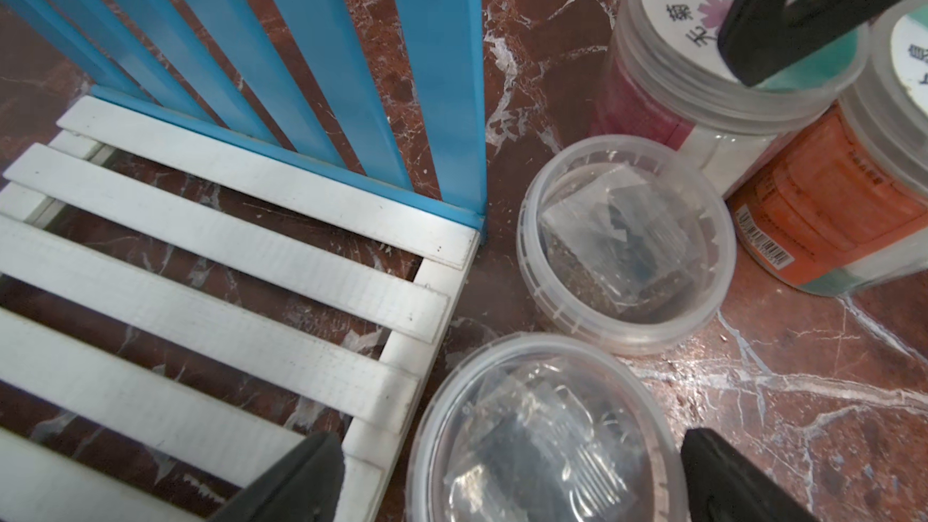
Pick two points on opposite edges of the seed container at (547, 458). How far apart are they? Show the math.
Real span ≈ 6.6 cm
Opposite edges: (413, 450), (676, 450)
Span in the image = 676 - 413 = 263 px
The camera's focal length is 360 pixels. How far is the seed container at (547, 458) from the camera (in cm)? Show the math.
Distance from the camera = focal length · real span / span in the image = 360 · 6.6 / 263 = 9.0 cm
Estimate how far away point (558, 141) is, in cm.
20.8
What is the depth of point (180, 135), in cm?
17.4
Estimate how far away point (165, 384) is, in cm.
13.2
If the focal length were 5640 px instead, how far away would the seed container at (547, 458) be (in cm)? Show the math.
Distance from the camera = focal length · real span / span in the image = 5640 · 6.6 / 263 = 141.5 cm
